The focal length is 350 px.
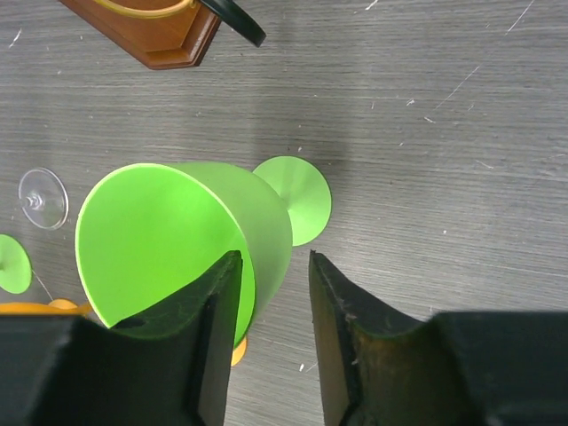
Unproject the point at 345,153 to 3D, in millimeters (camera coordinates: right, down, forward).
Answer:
(50, -48, 264)

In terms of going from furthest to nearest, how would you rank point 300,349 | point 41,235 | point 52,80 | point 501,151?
point 41,235, point 52,80, point 300,349, point 501,151

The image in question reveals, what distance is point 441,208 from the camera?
25.0cm

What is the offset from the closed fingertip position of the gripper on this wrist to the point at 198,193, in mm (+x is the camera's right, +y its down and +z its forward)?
(-42, -30, 40)

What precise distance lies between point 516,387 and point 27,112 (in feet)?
1.467

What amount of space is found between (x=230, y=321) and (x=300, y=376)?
233 mm

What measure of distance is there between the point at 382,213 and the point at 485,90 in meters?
0.105

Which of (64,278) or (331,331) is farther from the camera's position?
(64,278)

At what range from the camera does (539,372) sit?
3.1 centimetres

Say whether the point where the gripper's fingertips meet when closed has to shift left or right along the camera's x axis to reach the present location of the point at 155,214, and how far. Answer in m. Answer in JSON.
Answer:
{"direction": "left", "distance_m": 0.059}

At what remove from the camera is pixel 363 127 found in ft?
0.839

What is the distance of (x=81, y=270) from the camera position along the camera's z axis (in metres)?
0.147

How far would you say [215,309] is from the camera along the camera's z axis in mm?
92

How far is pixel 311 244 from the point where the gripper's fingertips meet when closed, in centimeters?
14.1

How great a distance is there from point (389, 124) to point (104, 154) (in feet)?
0.865

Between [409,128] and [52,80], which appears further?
[52,80]

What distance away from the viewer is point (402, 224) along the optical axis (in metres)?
0.262

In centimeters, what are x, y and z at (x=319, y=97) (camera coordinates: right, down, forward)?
(3.1, -9.0, 26.1)

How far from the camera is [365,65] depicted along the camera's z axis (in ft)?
0.808

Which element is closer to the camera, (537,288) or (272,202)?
(272,202)

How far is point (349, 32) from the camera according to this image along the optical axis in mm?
245

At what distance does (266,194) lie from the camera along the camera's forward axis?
157mm

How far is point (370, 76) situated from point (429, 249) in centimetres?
13.3

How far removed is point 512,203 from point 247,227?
20.4 cm

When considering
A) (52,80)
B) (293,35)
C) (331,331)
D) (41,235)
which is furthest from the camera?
(41,235)

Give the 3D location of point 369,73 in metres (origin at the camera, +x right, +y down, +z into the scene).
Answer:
(0.064, -0.102, 0.246)

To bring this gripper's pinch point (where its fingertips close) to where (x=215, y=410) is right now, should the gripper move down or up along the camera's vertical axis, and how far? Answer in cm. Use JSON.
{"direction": "down", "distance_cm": 3.5}
